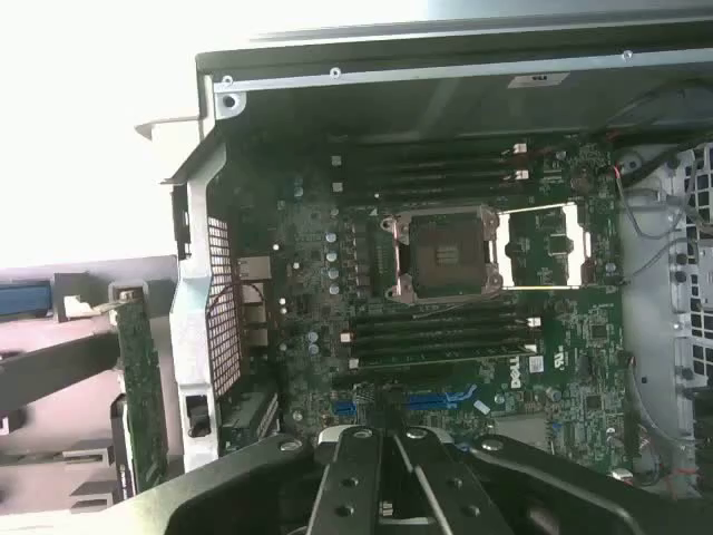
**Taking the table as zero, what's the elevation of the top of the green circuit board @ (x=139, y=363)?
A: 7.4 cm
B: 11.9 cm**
A

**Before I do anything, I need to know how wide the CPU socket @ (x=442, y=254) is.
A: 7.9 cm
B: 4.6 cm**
A

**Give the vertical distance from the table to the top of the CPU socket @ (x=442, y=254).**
1.7 cm

